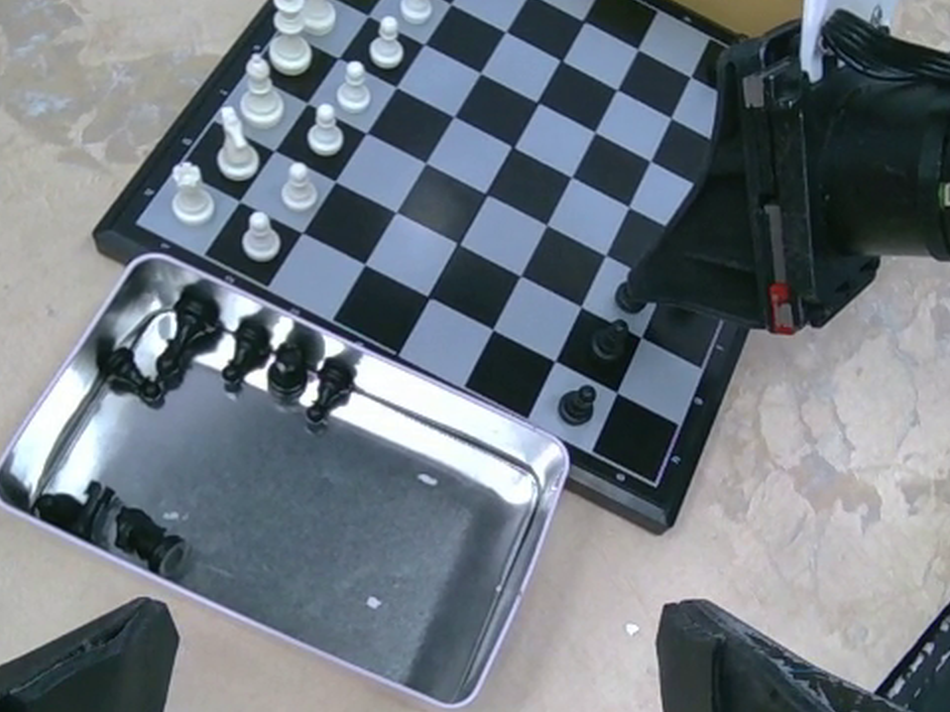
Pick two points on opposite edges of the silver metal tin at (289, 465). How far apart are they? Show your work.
Physical span ≈ 11.8 cm
Opposite edges: (224, 609), (345, 342)
Span in pixels = sqrt((345 - 224)^2 + (609 - 342)^2) = 293 px
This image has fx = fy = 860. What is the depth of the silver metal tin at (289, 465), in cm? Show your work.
Distance from the camera = focal length * physical span / span in pixels = 860 * 11.8 / 293 = 34.6 cm
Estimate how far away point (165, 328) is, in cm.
36.7
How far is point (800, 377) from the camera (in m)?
0.43
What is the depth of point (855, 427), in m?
0.42
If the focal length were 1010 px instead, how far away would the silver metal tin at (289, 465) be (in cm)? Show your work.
Distance from the camera = focal length * physical span / span in pixels = 1010 * 11.8 / 293 = 40.7 cm
